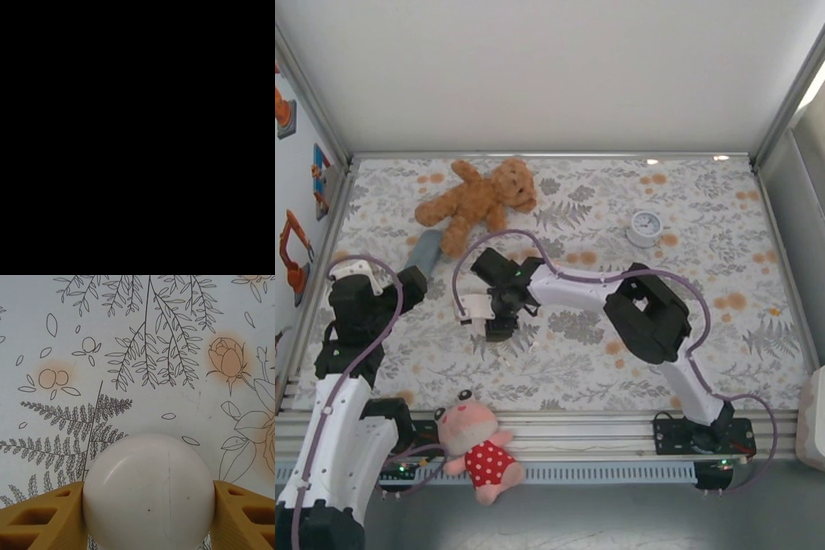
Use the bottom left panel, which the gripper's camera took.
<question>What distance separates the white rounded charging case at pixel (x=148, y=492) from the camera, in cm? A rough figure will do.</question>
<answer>About 8 cm from the camera.</answer>
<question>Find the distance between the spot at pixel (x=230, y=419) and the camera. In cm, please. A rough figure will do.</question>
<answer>10 cm from the camera.</answer>
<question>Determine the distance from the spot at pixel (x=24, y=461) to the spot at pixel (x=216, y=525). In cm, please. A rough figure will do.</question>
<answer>They're about 8 cm apart.</answer>
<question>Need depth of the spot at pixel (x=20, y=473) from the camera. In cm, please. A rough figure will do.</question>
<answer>10 cm, roughly.</answer>
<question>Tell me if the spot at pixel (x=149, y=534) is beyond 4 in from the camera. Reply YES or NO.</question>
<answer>NO</answer>
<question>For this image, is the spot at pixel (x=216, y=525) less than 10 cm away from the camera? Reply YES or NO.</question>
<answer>YES</answer>
